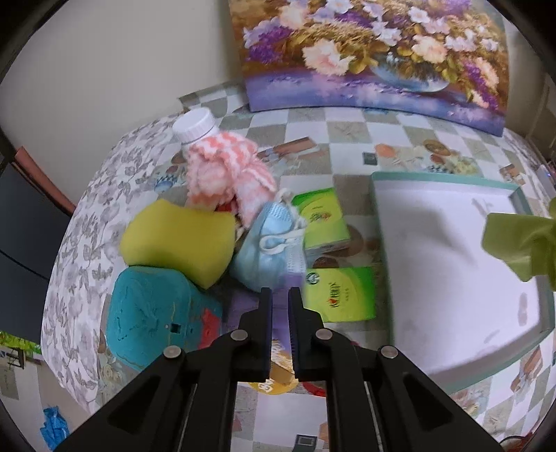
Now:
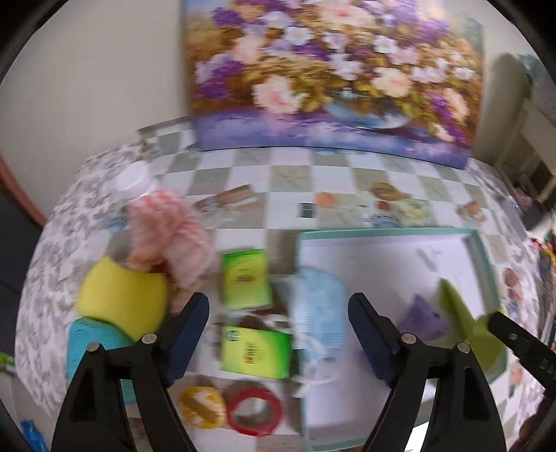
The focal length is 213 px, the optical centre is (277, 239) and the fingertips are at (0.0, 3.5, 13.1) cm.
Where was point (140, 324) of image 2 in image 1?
[208, 263]
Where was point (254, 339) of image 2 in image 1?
[336, 278]
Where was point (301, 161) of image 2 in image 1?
[354, 118]
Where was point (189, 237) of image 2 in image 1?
[258, 177]
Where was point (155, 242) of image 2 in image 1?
[223, 177]
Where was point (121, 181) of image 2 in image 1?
[180, 125]
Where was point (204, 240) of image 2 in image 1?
[271, 183]
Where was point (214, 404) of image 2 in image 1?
[287, 361]
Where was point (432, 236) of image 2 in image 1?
[485, 188]
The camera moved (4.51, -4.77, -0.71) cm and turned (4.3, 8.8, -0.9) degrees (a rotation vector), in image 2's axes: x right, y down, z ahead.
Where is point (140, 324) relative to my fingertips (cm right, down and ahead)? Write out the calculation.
Same point in image 1: (208, 263)
Lens distortion: too large to triangulate
Depth by eye ≈ 14.8 cm
Right of the camera ≈ -11.9 cm
Down from the camera ≈ 7.5 cm
Offset = (right, down, depth) - fingertips = (-11.9, 7.5, 14.8) - (0.0, 3.5, 13.1) = (-11.9, 4.0, 1.7) cm
Between the fingers? no
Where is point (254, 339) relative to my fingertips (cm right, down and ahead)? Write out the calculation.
Same point in image 1: (336, 278)
Lens distortion: too large to triangulate
Depth by eye ≈ 18.2 cm
Right of the camera ≈ -2.1 cm
Down from the camera ≈ 9.3 cm
Offset = (right, down, depth) - fingertips = (-2.1, 9.3, 18.2) - (0.0, 3.5, 13.1) = (-2.1, 5.8, 5.1) cm
Between the fingers? no
